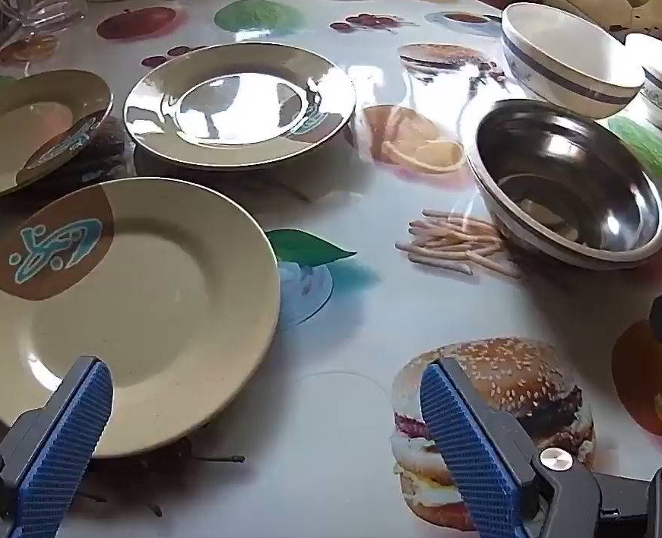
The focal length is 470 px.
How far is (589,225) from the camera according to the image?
0.252 metres

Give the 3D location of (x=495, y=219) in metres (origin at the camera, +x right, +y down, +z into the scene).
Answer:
(0.087, -0.025, 0.236)

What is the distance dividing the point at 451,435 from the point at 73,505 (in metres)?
0.140

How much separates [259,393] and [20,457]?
0.388 ft

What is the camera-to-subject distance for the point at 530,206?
0.259 meters

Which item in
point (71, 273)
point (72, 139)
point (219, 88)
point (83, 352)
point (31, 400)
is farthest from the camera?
point (219, 88)

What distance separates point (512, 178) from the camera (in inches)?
10.37

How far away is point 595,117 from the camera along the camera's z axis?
0.266 m

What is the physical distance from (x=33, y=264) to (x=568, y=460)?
0.761 ft

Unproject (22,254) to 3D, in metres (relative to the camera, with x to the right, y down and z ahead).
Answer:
(-0.154, -0.005, 0.198)

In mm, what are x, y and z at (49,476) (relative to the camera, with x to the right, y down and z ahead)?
(-51, 41, 70)

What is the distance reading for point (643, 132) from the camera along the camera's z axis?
0.333m

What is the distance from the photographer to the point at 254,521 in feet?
0.489

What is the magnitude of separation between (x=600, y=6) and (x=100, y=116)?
2.458 feet

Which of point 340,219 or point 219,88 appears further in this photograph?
point 219,88

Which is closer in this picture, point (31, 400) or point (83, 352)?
point (31, 400)

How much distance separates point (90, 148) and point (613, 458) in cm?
34.0

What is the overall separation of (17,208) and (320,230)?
0.590 feet

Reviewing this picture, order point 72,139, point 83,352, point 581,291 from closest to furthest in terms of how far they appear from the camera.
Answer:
point 83,352
point 581,291
point 72,139

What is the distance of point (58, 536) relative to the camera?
0.132 meters

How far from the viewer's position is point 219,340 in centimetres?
18.5

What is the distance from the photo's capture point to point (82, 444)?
0.286 ft

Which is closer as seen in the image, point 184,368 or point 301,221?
point 184,368
